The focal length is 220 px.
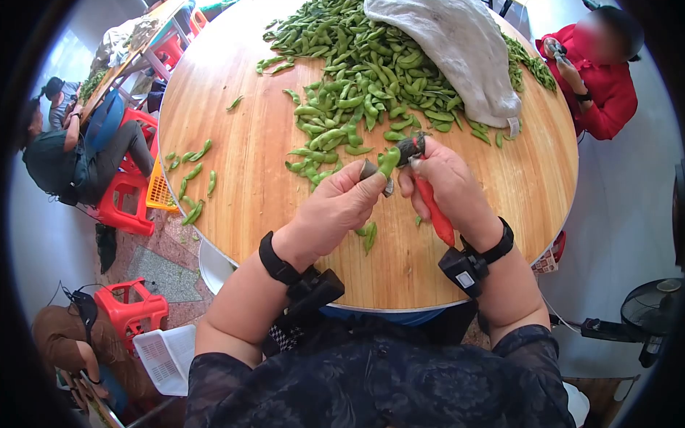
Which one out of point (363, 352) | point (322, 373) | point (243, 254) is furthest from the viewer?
point (243, 254)

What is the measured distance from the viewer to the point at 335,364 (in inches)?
8.48

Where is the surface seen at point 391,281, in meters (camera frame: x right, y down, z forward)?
(0.066, 0.091, 0.288)

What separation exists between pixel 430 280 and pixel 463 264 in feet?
0.27

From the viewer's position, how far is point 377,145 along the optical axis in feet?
1.05

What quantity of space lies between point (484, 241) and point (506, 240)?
0.112 ft

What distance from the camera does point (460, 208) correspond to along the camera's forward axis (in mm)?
192

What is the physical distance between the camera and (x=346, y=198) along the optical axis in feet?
0.70

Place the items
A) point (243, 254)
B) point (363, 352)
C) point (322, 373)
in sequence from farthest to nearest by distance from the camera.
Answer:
point (243, 254), point (363, 352), point (322, 373)

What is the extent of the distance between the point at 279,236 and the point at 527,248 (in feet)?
1.29

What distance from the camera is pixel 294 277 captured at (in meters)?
0.24

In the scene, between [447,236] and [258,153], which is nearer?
[447,236]

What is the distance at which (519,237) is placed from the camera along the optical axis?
0.29 metres

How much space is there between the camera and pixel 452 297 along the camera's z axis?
0.917 ft

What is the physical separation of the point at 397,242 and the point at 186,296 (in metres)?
1.34

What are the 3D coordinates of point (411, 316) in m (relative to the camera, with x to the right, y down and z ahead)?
(0.140, 0.209, 0.407)

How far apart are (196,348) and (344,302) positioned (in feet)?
0.73

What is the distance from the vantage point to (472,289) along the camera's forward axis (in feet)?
0.73

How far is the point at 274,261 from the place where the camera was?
235mm

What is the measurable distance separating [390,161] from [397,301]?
0.612 ft

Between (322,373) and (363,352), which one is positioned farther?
(363,352)

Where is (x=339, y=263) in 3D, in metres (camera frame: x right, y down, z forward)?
(-0.004, 0.067, 0.294)
